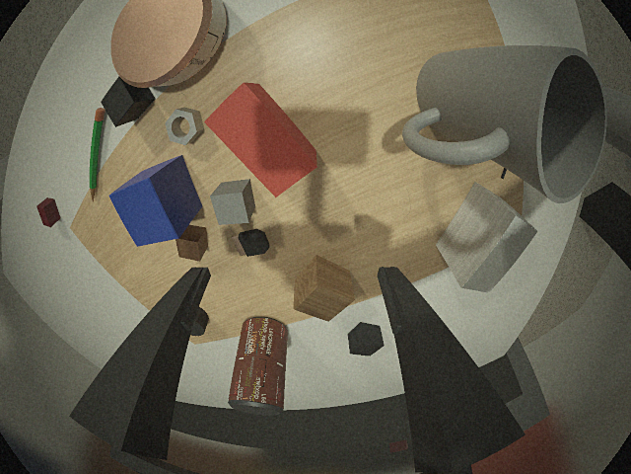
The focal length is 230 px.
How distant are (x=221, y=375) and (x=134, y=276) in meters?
0.349

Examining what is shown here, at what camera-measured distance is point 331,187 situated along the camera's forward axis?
0.607 ft

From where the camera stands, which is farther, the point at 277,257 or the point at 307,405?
the point at 307,405

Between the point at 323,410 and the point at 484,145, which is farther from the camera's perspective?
the point at 323,410

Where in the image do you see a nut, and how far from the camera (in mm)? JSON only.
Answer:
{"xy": [175, 125], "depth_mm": 142}

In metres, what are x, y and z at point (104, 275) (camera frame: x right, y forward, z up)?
(-0.336, 0.254, -0.060)

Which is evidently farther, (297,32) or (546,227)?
(546,227)

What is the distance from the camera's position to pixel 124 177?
168mm

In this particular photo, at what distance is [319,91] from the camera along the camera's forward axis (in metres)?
0.140

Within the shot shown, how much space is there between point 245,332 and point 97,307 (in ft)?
1.238

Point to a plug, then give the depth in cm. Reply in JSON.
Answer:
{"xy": [250, 242], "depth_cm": 20.6}

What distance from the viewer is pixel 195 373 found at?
468 millimetres

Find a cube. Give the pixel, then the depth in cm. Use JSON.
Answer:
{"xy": [234, 201], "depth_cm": 16.2}

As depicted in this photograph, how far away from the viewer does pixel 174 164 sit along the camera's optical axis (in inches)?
5.90

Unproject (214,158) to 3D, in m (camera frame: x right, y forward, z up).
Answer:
(-0.082, 0.167, 0.063)

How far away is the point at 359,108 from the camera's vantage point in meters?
0.147

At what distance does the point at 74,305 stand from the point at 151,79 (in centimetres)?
61.5

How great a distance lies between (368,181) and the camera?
18.2 centimetres

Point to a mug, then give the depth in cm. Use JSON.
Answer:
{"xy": [516, 114], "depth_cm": 5.5}

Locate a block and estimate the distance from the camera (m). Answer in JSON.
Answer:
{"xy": [263, 137], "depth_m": 0.122}

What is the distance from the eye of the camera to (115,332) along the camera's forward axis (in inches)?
14.76

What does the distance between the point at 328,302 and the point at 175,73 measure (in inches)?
8.57
